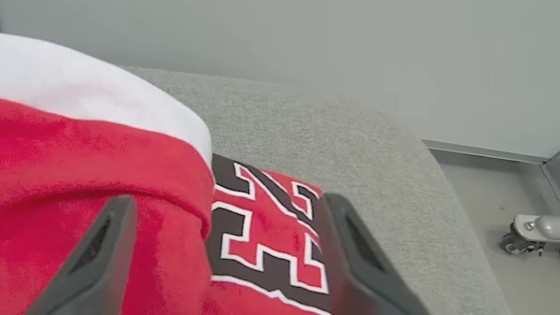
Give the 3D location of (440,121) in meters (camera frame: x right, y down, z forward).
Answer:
(0.259, -0.061, 0.791)

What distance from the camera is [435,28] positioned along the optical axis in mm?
617

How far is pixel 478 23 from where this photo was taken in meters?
0.62

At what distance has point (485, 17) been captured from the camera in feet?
2.00

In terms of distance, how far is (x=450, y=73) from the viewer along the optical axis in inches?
27.36

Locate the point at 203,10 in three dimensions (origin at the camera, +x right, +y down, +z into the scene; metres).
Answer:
(-0.092, -0.175, 0.528)

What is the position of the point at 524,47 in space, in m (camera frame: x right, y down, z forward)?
(0.334, -0.153, 0.669)

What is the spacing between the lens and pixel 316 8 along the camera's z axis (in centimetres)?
55.8

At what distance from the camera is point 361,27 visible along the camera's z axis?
596 mm

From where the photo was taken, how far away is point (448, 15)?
0.60 m

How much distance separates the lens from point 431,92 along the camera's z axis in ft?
2.39

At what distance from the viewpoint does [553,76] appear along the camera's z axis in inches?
28.80
